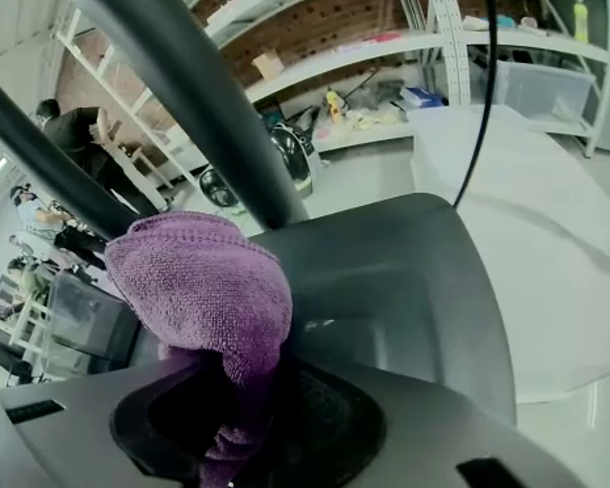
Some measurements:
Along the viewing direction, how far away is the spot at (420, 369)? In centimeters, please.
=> approximately 10.7cm
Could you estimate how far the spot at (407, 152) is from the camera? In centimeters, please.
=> approximately 111.9cm
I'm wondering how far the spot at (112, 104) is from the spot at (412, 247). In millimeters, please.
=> approximately 3278mm
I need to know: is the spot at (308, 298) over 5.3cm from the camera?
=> yes
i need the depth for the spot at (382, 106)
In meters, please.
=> approximately 1.137m
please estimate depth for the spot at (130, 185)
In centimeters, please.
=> approximately 147.8cm
